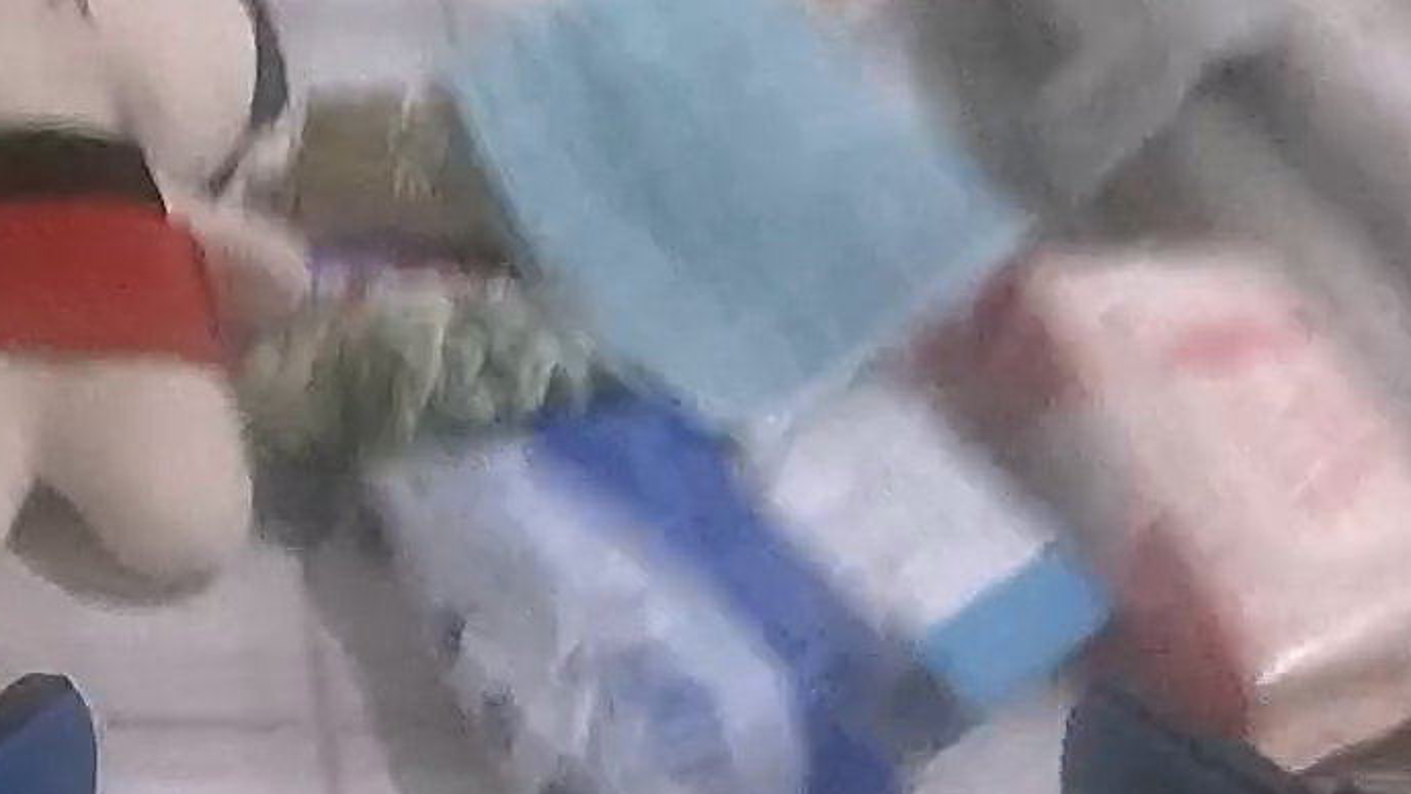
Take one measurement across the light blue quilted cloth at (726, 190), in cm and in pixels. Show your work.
Actual size ≈ 14.6 cm
Opposite edges: (554, 4), (879, 355)
Size in pixels = sqrt((879 - 554)^2 + (355 - 4)^2) = 478 px
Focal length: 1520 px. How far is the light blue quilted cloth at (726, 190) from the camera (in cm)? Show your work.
Depth = focal length * actual size / size in pixels = 1520 * 14.6 / 478 = 46.4 cm
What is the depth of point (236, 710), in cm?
33.8
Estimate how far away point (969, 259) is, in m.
0.438
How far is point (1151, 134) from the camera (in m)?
0.531
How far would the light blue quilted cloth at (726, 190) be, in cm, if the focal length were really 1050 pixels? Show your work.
Depth = focal length * actual size / size in pixels = 1050 * 14.6 / 478 = 32.1 cm
